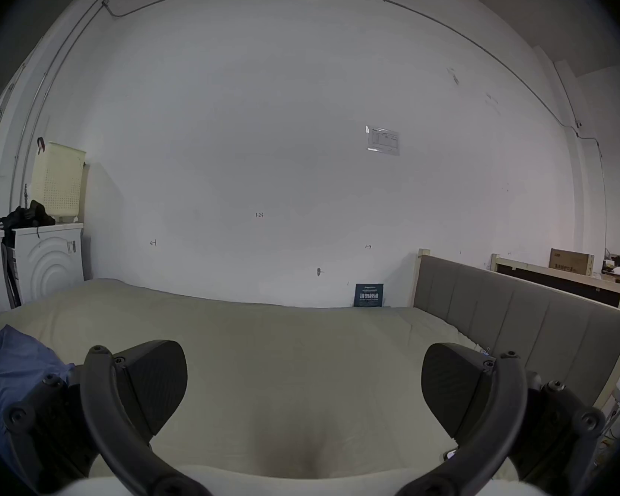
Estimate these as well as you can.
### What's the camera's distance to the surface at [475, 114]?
Around 1174 mm

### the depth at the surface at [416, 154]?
Around 1152 mm

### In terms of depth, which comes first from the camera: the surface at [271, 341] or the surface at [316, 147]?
The surface at [271, 341]

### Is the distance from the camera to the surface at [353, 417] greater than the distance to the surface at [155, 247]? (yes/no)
No

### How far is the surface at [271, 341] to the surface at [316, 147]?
Around 979 mm

